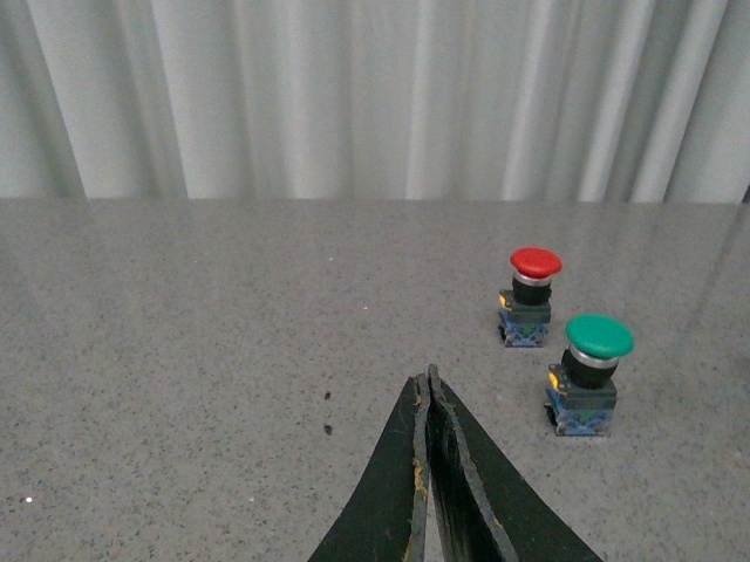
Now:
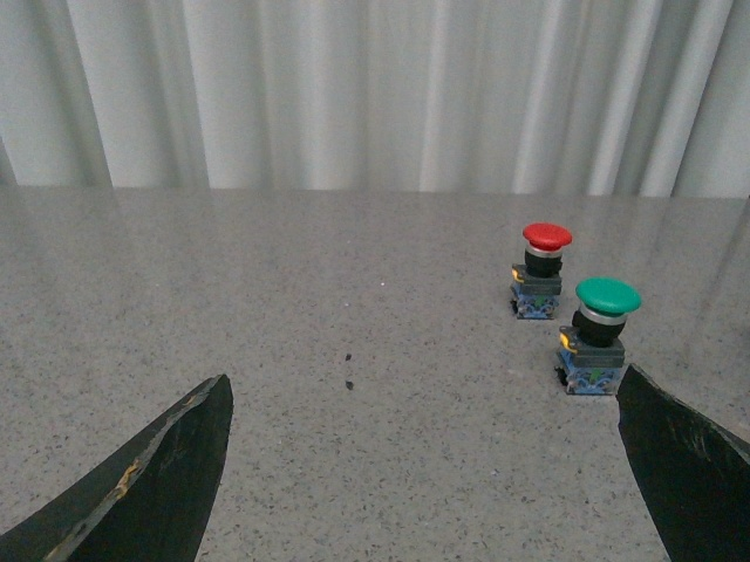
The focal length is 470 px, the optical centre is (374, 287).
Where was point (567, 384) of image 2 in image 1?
[557, 425]
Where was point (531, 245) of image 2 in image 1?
[519, 272]
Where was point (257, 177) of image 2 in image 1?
[237, 185]
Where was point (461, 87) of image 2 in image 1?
[447, 91]
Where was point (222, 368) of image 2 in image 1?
[193, 411]
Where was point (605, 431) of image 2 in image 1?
[596, 479]
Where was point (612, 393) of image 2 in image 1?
[603, 434]
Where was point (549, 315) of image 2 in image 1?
[538, 342]
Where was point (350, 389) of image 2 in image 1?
[329, 434]
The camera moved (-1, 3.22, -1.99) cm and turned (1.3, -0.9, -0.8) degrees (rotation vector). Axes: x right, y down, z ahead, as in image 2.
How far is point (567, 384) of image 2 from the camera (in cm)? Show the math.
Same point in image 1: (557, 425)
Lens distortion: small
Corrected for the turn = (557, 425) rotated by (-1.3, 0.9, 0.8) degrees = (565, 440)
Disparity in y = 440 - 384 = 56 px
Pixels from centre = 440 - 287 = 153 px
Depth = (focal length · move down - pixels from centre · move ahead) / disparity = (470 · 3.22 - 153 · (-1.99)) / 56 = (1513.4 - (-304.47)) / 56 = 1817.87 / 56 = 32.5 cm
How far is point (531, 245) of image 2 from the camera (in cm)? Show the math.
Same point in image 1: (519, 272)
Lens distortion: small
Corrected for the turn = (519, 272) rotated by (-1.3, 0.9, 0.8) degrees = (527, 285)
Disparity in y = 285 - 245 = 40 px
Pixels from centre = 285 - 287 = -2 px
Depth = (focal length · move down - pixels from centre · move ahead) / disparity = (470 · 3.22 - (-2) · (-1.99)) / 40 = (1513.4 - 3.98) / 40 = 1509.42 / 40 = 37.7 cm
